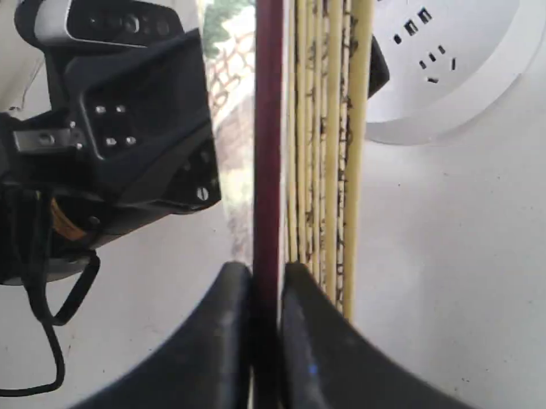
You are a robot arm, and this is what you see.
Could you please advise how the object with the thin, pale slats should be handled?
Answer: Gently, without bending the slats
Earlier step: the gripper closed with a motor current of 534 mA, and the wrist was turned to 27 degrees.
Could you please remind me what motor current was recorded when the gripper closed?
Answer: The motor current was 534 mA.
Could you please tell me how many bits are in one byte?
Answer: Eight bits
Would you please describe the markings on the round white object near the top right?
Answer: It has several small dark slots or holes in its face.
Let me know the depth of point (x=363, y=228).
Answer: The estimated depth of point (x=363, y=228) from the camera is 33.0 cm.
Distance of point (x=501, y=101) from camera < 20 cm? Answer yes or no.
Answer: No
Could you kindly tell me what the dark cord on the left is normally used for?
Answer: Carrying power or signals
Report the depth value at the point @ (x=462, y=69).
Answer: The point @ (x=462, y=69) appears at a camera distance of 28.2 cm.
